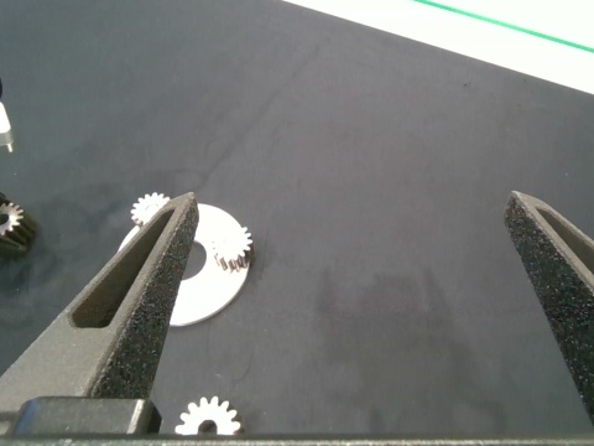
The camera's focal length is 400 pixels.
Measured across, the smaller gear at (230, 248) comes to 0.040 meters.
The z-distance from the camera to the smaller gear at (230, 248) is 0.405 meters.
